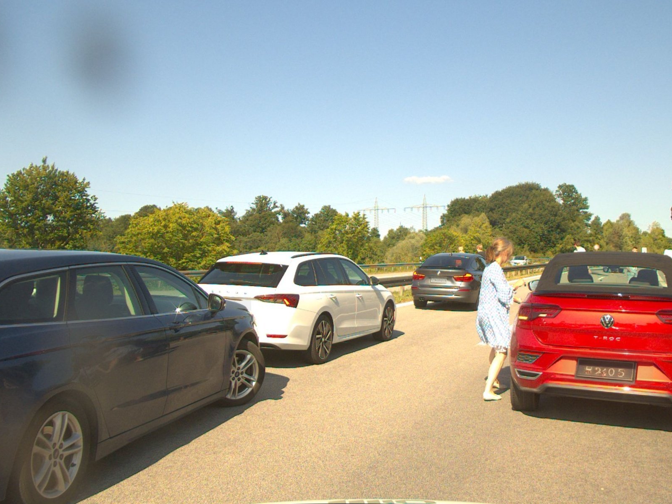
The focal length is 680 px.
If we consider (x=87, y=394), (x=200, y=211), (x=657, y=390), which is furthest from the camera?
(x=200, y=211)

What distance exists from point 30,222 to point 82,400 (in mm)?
36956

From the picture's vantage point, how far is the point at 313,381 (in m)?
8.03

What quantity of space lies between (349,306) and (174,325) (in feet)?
16.2

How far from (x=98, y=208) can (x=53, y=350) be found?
128ft

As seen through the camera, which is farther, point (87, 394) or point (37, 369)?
point (87, 394)

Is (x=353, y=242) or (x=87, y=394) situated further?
(x=353, y=242)

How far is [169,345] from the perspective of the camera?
16.6 ft

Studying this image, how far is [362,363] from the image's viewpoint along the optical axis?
30.4 ft

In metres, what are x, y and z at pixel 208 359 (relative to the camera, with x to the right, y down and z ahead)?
(-1.08, 0.87, 5.77)

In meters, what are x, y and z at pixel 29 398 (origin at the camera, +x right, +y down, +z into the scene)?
(-1.64, 0.75, 3.65)

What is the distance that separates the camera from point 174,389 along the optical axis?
525cm

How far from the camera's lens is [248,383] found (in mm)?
6760

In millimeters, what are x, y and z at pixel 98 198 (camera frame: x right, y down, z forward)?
(-13999, -3005, 40173)

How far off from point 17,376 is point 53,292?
2.03 m

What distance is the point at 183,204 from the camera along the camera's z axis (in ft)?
159

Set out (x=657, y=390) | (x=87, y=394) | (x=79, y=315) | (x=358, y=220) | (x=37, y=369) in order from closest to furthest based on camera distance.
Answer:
1. (x=37, y=369)
2. (x=87, y=394)
3. (x=79, y=315)
4. (x=657, y=390)
5. (x=358, y=220)

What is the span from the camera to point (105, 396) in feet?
14.1

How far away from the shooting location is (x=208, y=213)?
48.9 m

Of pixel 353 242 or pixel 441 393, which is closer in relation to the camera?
pixel 441 393

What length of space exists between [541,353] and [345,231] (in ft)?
229

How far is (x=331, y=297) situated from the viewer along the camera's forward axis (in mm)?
9492

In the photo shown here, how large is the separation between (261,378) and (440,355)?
4104 millimetres
